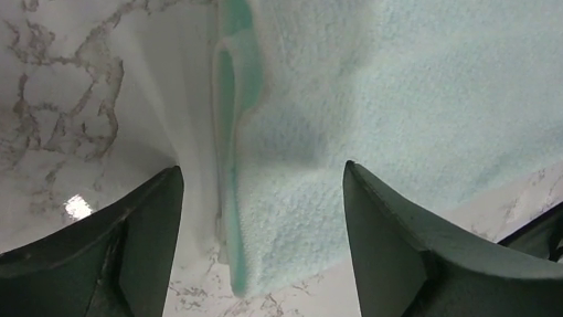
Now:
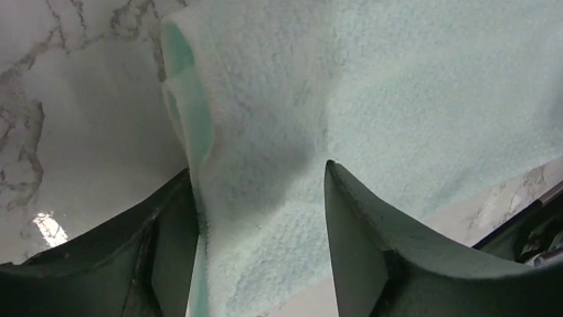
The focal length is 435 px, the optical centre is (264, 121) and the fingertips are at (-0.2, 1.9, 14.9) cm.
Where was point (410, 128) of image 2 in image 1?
[451, 108]
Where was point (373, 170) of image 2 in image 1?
[413, 148]
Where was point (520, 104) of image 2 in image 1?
[562, 91]
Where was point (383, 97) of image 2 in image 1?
[426, 74]
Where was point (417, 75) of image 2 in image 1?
[461, 54]
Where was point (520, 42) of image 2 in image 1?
out of view
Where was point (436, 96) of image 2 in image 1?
[479, 77]
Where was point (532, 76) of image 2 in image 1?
out of view
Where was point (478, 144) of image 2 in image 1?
[518, 129]
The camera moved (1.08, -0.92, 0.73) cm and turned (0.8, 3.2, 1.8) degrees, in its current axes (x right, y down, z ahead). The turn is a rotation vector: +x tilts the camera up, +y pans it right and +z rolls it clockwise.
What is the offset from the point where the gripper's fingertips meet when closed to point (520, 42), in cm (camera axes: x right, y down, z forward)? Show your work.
Match in image 1: out of view, so can't triangulate
Depth by eye ≈ 18.9 cm
Right of the camera ≈ 11.3 cm
Down from the camera ≈ -3.5 cm
Offset = (right, down, depth) - fingertips = (11.3, -3.5, 18.9) - (-0.2, 1.9, 14.9) = (11.5, -5.4, 4.0) cm
Between the fingers? no
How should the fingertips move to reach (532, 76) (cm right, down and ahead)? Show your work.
Match in image 1: out of view, so can't triangulate
Depth by eye ≈ 21.3 cm
Right of the camera ≈ 13.3 cm
Down from the camera ≈ -2.2 cm
Offset = (right, down, depth) - fingertips = (13.3, -2.2, 21.3) - (-0.2, 1.9, 14.9) = (13.5, -4.1, 6.4) cm
Between the fingers? no
